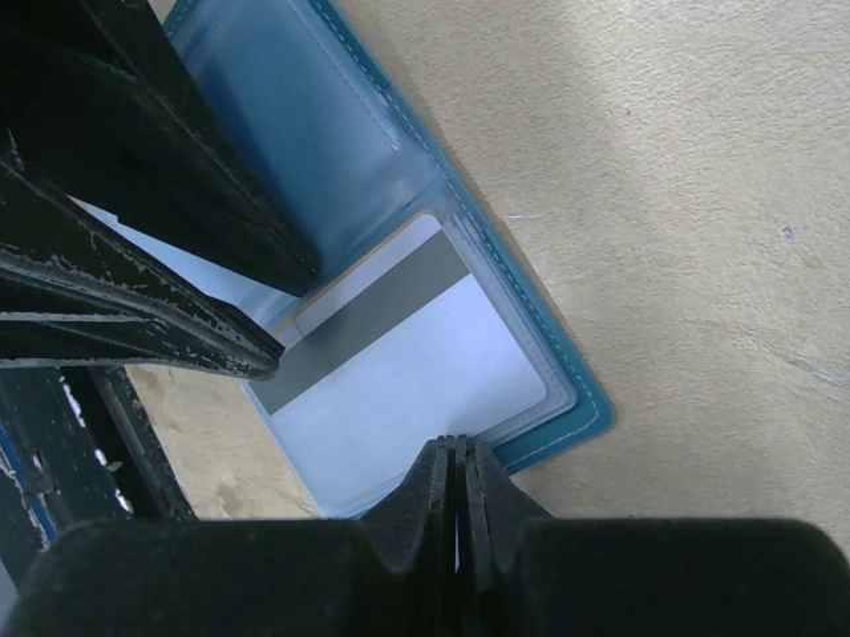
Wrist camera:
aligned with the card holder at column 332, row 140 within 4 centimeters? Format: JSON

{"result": false}

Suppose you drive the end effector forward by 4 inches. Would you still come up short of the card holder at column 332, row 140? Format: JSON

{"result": false}

